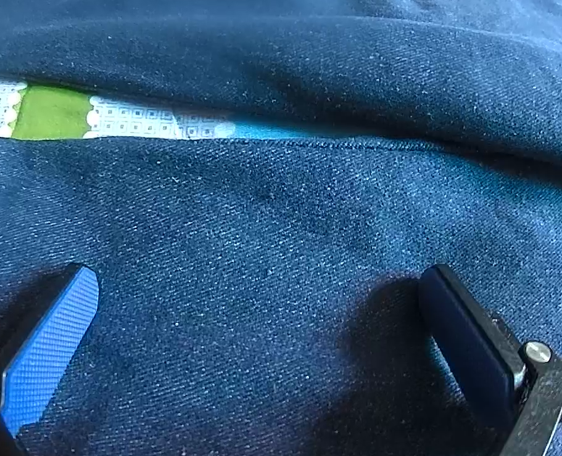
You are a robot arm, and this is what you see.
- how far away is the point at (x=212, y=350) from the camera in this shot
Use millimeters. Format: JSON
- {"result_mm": 105}
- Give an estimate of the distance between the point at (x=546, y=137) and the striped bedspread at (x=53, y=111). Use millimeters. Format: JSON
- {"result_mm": 207}
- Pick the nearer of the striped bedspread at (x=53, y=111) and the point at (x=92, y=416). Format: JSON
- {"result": "point at (x=92, y=416)"}
